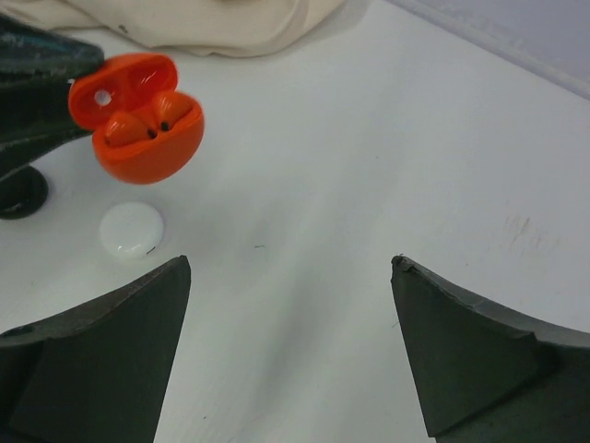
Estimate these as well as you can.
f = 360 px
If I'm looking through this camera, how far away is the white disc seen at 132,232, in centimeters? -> The depth is 28.1 centimeters.
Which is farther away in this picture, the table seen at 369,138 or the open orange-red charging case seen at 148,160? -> The table, by depth.
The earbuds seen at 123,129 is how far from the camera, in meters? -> It's 0.139 meters away.
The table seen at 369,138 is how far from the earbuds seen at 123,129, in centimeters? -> It's about 28.6 centimeters.
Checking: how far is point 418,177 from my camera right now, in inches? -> 14.6 inches, roughly.
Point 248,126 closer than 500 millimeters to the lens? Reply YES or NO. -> YES
